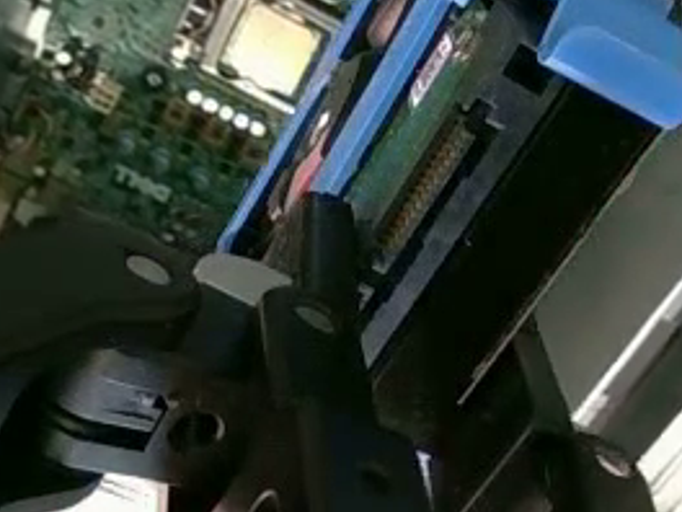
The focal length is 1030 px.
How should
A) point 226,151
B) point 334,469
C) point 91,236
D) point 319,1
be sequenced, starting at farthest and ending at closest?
point 226,151
point 319,1
point 91,236
point 334,469

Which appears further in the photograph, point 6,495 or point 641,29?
point 641,29

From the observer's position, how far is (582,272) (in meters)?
0.436

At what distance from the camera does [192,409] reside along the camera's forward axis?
11.0 cm

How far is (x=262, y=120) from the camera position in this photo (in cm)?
45.1

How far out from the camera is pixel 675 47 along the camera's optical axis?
0.424 ft

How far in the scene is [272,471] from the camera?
0.304ft

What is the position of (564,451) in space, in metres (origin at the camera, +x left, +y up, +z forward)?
(-0.027, -0.024, 0.124)

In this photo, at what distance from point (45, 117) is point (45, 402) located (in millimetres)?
369

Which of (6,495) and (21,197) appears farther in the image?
(21,197)

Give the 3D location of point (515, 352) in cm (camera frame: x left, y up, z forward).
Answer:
(-2.4, -1.3, 14.0)

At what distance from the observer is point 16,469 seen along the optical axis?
10.2 cm

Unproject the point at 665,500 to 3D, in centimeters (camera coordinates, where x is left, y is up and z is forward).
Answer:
(-18.0, -13.5, 55.7)

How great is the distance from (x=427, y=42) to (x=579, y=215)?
3.4cm

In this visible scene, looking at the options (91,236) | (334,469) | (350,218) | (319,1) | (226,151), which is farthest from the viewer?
(226,151)

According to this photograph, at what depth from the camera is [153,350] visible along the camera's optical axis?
0.344ft

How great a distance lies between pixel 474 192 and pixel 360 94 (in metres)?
0.037

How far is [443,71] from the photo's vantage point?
0.143m

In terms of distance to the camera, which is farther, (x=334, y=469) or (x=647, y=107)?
(x=647, y=107)

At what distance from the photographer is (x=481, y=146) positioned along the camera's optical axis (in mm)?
135

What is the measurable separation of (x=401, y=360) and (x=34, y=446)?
0.055 metres

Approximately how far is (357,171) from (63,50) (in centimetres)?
31.6

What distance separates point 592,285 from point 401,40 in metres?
0.277
